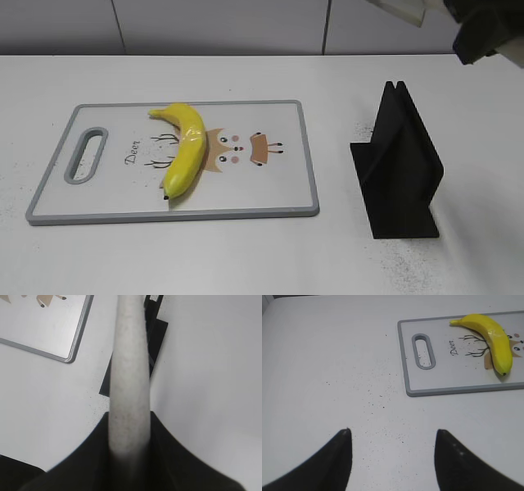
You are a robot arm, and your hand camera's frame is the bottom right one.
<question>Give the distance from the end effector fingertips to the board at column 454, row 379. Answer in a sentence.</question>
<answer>Measured from the fingertips, the board at column 454, row 379 is 32.5 centimetres away.</answer>
